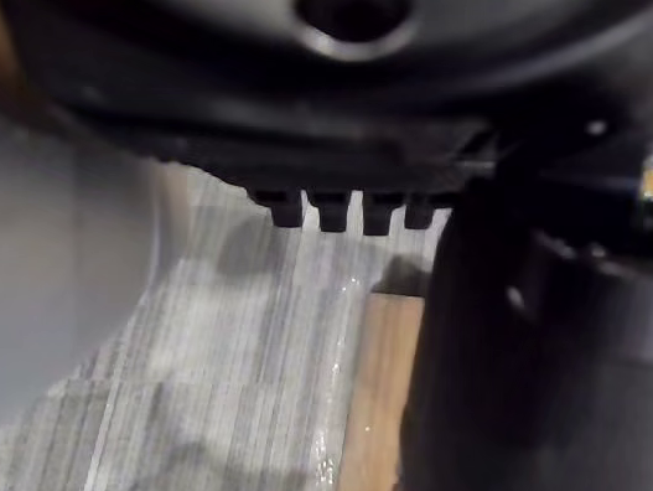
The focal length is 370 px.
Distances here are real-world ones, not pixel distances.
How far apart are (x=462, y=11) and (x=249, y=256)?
2.163ft

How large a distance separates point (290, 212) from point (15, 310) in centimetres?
8.2

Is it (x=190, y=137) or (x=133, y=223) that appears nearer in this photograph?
(x=190, y=137)

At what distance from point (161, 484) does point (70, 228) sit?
0.690m

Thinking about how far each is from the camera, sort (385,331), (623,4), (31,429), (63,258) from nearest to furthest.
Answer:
(623,4), (63,258), (31,429), (385,331)

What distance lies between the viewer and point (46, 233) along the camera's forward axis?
2.70 inches

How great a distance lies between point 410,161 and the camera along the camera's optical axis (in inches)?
2.20

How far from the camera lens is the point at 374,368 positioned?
71.1 centimetres

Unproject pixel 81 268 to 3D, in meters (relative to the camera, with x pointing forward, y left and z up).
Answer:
(0.079, 0.048, -0.005)

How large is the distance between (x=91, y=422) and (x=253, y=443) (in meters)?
0.255

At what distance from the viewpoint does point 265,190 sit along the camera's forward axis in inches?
4.08

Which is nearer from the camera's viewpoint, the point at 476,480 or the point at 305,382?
the point at 476,480

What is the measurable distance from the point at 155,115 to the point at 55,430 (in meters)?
0.672

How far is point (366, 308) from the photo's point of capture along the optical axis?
772mm

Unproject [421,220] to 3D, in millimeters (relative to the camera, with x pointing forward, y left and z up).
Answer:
(128, -34, 9)

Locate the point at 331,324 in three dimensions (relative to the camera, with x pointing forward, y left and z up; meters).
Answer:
(0.756, -0.011, -0.162)

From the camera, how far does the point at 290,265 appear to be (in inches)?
28.16

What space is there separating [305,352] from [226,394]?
156 millimetres

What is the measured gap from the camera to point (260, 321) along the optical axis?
68.8cm

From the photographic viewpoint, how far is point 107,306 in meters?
0.090

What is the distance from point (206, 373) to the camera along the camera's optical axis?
0.644 metres

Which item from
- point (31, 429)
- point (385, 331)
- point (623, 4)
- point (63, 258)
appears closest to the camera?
point (623, 4)

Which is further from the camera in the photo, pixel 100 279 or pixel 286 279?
pixel 286 279
